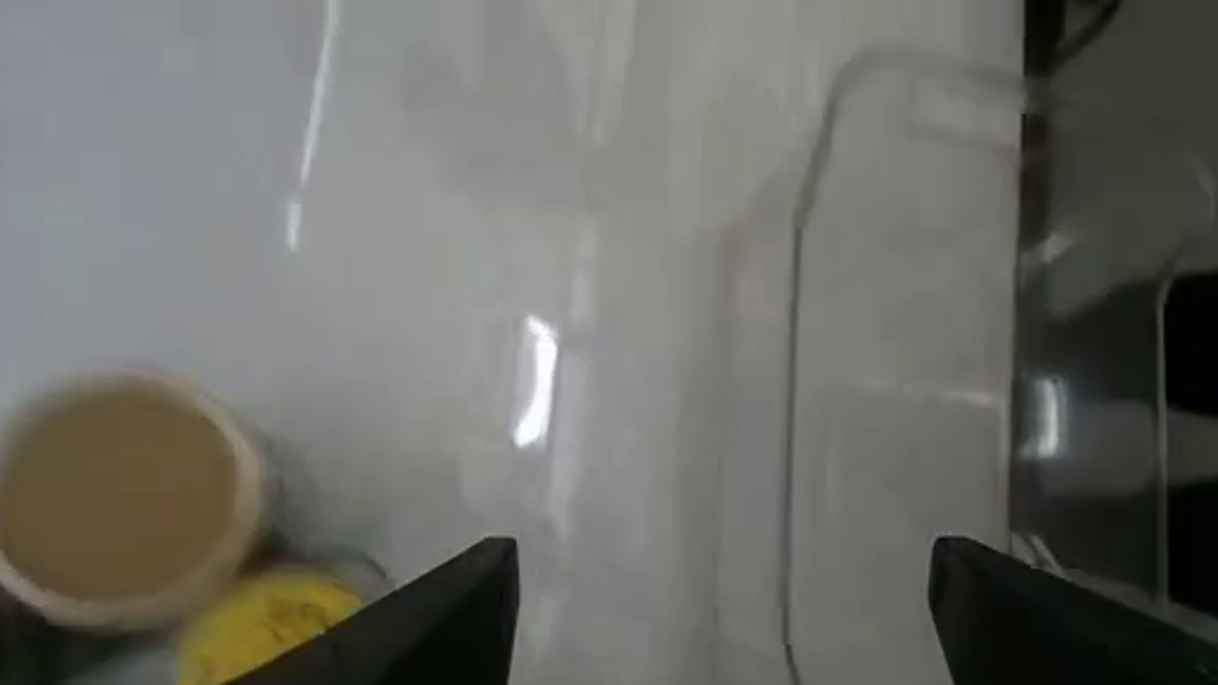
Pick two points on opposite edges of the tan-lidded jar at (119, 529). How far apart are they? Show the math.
Real size ≈ 6.0 cm
Edges: (104, 629), (145, 372)
Size in the image = √((145 − 104)² + (629 − 372)²) = 260 px
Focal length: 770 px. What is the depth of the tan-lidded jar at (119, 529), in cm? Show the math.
Distance = focal length × real size ÷ size in the image = 770 × 6.0 ÷ 260 = 17.8 cm
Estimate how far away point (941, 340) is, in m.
0.379
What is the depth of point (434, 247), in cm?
31.1
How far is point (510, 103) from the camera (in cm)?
32.4
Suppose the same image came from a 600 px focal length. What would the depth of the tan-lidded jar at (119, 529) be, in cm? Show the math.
Distance = focal length × real size ÷ size in the image = 600 × 6.0 ÷ 260 = 13.8 cm
